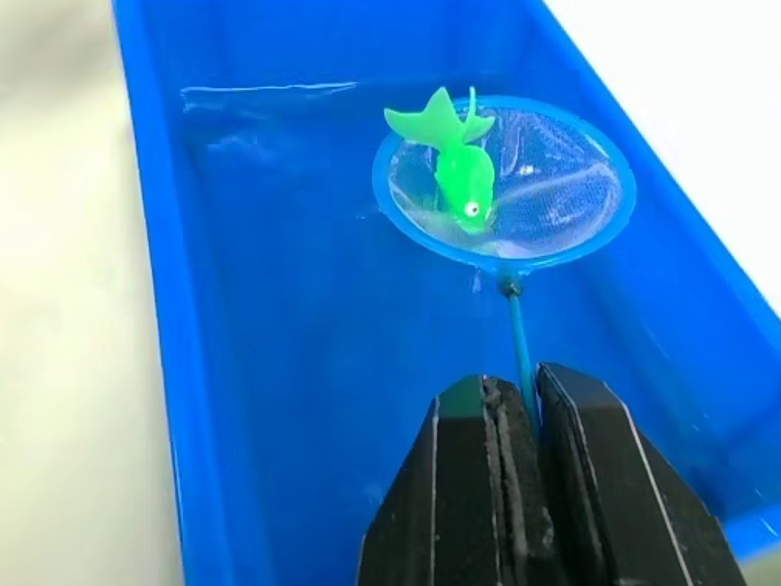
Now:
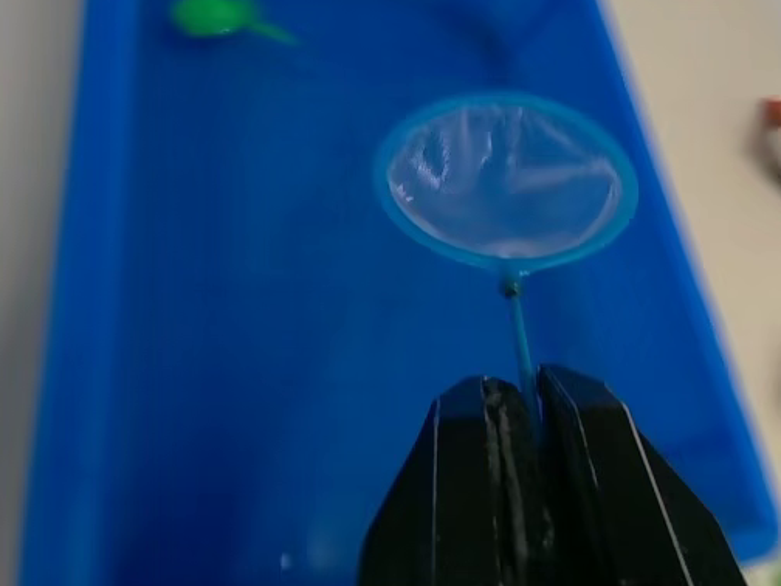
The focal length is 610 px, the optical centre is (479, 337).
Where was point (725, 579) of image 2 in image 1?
on the gripper
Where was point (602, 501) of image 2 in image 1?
on the gripper
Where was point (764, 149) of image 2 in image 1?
out of view
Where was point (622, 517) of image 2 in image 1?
on the gripper
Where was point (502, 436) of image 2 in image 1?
on the gripper
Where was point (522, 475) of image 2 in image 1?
on the gripper
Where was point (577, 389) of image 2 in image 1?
on the gripper
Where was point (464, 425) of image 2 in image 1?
on the gripper
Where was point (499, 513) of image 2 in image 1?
on the gripper
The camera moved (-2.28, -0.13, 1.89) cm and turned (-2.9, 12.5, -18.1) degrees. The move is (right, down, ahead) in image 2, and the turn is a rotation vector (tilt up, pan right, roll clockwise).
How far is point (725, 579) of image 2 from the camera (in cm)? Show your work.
Same point in image 1: it moves with the camera, so can't triangulate
Depth ~ 5.9 cm
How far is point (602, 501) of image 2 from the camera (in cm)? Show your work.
Same point in image 1: it moves with the camera, so can't triangulate
Depth ~ 6.2 cm
